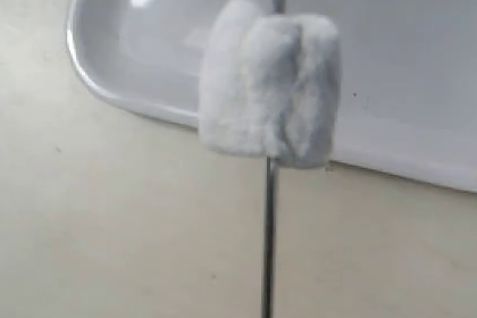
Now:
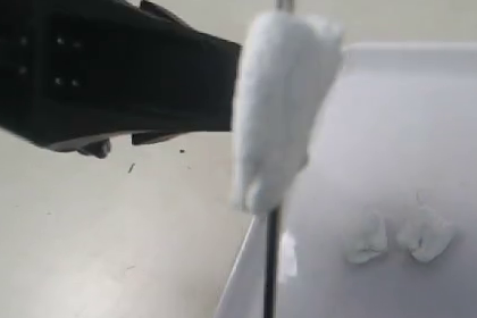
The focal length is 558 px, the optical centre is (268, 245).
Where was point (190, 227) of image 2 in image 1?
out of view
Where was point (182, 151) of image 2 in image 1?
out of view
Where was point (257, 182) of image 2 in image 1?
moved
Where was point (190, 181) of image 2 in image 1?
out of view
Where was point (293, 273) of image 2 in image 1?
out of view
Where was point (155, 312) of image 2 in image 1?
out of view
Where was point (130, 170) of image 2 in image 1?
out of view
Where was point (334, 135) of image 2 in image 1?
out of view
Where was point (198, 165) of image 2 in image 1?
out of view
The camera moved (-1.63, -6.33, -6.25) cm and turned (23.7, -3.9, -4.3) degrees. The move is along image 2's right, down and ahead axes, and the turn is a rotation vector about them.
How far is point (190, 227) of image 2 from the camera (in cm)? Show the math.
In image 1: out of view, so can't triangulate
Depth by eye ≈ 36.9 cm
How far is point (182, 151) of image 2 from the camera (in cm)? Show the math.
In image 1: out of view, so can't triangulate
Depth by eye ≈ 40.2 cm
